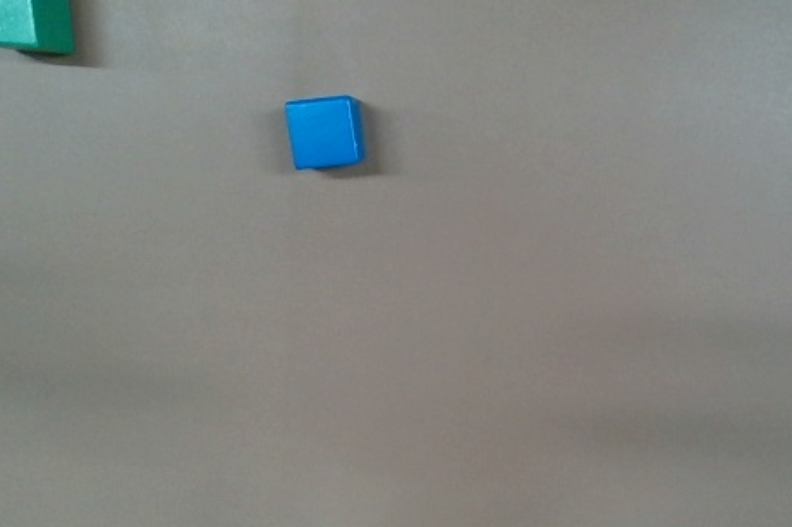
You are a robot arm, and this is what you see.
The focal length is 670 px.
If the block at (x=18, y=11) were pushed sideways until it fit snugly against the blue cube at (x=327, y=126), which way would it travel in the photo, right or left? Right
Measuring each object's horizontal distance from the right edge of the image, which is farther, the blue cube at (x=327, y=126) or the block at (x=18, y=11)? The block
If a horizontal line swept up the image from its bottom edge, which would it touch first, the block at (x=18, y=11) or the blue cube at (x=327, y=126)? The blue cube
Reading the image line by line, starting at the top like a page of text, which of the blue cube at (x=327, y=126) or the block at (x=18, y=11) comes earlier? The block
